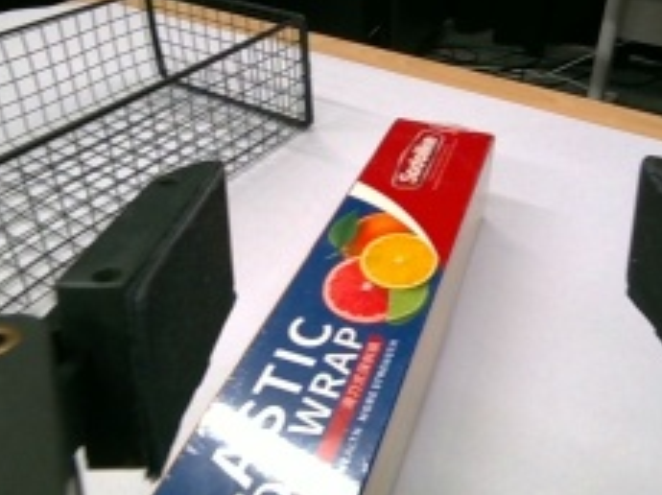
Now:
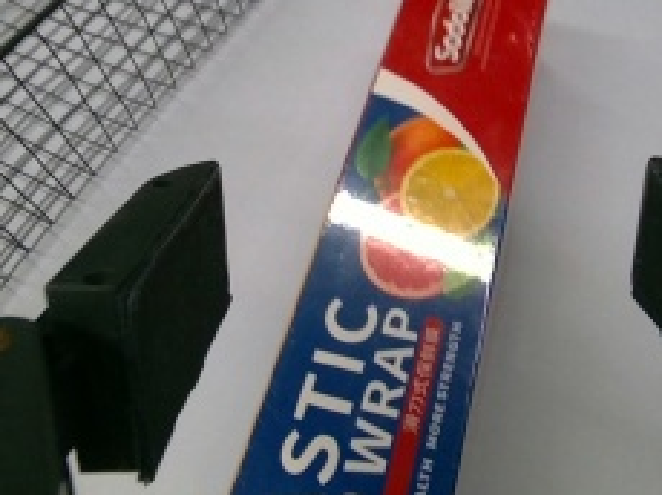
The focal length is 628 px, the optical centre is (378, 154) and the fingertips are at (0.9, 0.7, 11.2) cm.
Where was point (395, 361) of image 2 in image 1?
[341, 361]
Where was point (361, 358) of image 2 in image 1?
[313, 357]
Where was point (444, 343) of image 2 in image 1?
[383, 353]
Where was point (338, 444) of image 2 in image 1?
[285, 412]
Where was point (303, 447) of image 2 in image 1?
[257, 412]
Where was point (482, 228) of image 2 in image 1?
[421, 283]
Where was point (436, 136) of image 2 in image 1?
[393, 225]
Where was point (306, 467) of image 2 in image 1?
[257, 425]
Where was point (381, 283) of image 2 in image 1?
[337, 310]
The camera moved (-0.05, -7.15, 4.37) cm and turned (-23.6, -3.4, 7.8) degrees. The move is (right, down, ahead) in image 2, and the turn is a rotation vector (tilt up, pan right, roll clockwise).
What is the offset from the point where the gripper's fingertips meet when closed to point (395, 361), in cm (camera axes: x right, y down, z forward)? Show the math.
Same point in image 1: (341, 361)
Lens distortion: small
Without the rotation = (341, 361) rotated by (23.6, 3.4, -7.8) degrees = (389, 96)
Disparity in y = 96 - 361 = -265 px
Pixels from centre = 96 - 154 = -58 px
Depth = (focal length · move down - pixels from centre · move ahead) / disparity = (628 · (-7.15) - (-58) · 4.37) / (-265) = (-4490.2 - (-253.46)) / (-265) = -4236.74 / (-265) = 16.0 cm
Right of the camera = (x - centre x) · depth / focal length = (395 - 378) · 16.0 / 628 = 0.4 cm
Down from the camera = (y - centre y) · depth / focal length = (361 - 154) · 16.0 / 628 = 5.3 cm
Offset = (right, down, depth) - fingertips = (0.4, 5.3, 16.0) - (0.9, 0.7, 11.2) = (-0.5, 4.6, 4.8) cm
Between the fingers? no
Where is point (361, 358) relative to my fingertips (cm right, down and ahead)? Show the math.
Same point in image 1: (313, 357)
Lens distortion: small
Without the rotation = (313, 357) rotated by (23.6, 3.4, -7.8) degrees = (362, 96)
Disparity in y = 96 - 358 = -262 px
Pixels from centre = 96 - 154 = -58 px
Depth = (focal length · move down - pixels from centre · move ahead) / disparity = (628 · (-7.15) - (-58) · 4.37) / (-262) = (-4490.2 - (-253.46)) / (-262) = -4236.74 / (-262) = 16.2 cm
Right of the camera = (x - centre x) · depth / focal length = (361 - 378) · 16.2 / 628 = -0.4 cm
Down from the camera = (y - centre y) · depth / focal length = (358 - 154) · 16.2 / 628 = 5.3 cm
Offset = (right, down, depth) - fingertips = (-0.4, 5.3, 16.2) - (0.9, 0.7, 11.2) = (-1.3, 4.6, 5.0) cm
Between the fingers? no
